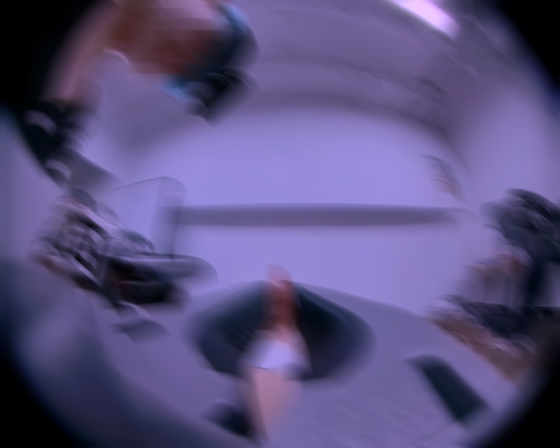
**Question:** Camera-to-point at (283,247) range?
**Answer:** 1.093 m

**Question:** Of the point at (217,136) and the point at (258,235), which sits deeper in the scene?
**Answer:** the point at (217,136)

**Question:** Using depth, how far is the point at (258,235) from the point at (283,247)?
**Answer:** 0.247 m

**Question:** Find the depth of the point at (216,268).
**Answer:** 1.110 m

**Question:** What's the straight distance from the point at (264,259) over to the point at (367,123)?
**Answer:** 1.865 m

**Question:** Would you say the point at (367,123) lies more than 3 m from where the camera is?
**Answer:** no

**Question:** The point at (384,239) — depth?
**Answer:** 1.003 m

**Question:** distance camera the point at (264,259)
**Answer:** 1.086 m

